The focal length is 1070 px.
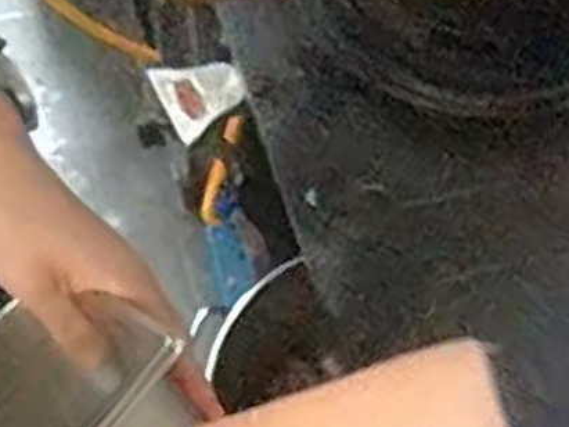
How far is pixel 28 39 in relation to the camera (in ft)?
5.955

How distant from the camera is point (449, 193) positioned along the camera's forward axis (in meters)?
0.966

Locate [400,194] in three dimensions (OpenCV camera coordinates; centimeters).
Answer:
(10.5, -1.7, 96.2)

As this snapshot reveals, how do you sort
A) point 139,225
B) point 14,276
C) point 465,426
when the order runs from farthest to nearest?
point 139,225 → point 14,276 → point 465,426

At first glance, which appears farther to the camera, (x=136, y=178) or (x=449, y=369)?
(x=136, y=178)

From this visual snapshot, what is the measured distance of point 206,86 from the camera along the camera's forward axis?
103.9 centimetres

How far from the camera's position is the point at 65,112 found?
5.861 ft

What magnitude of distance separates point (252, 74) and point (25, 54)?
2.949 ft

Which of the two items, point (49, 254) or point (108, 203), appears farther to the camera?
point (108, 203)

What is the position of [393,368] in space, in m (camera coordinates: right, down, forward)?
(0.043, 0.061, 0.416)

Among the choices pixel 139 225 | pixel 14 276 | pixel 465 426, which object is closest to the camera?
pixel 465 426

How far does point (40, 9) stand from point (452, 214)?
3.637ft

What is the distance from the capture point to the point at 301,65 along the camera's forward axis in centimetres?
101.3

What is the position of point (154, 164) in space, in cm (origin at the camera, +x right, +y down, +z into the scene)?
(-20.8, -7.8, 175.4)

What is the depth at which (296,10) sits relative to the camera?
40.67 inches

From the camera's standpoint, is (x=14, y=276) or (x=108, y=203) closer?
(x=14, y=276)

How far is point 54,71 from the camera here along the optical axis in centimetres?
181.1

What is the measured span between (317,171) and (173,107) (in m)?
0.165

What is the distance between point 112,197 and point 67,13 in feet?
1.083

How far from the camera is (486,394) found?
40.6 cm

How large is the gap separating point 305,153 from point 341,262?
0.108 m

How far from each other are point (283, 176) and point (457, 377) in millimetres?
557

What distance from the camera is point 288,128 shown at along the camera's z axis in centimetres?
98.2
